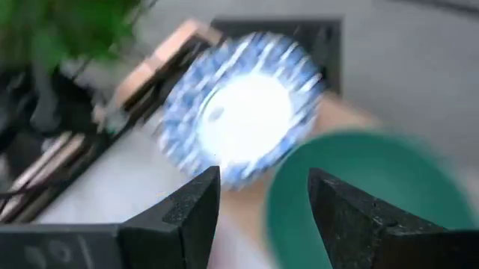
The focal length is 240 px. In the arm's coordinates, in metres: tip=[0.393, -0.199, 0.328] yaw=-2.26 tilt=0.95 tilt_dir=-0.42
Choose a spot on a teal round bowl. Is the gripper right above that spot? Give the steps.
Teal round bowl: pixel (375, 161)
Spot straight below the gripper: (322, 250)
Error right in the image ≈ 0.078 m
Error up in the image ≈ 0.069 m
Image right, in the arm's axes = (cos(yaw), sin(yaw)) = (cos(-2.26), sin(-2.26)) = (-0.636, -0.772)
Image up, in the arm's axes = (-sin(yaw), cos(yaw)) = (0.772, -0.636)
Move = error right × image right + error up × image up = 0.078 × (-0.636, -0.772) + 0.069 × (0.772, -0.636) = (0.004, -0.104) m
New position = tip + move = (0.393, -0.199) + (0.004, -0.104) = (0.397, -0.303) m
Length of the move = √(0.004² + (-0.104)²) = 0.104 m
Lined up (within 0.02 m)? 0.104 ≥ 0.02, so no
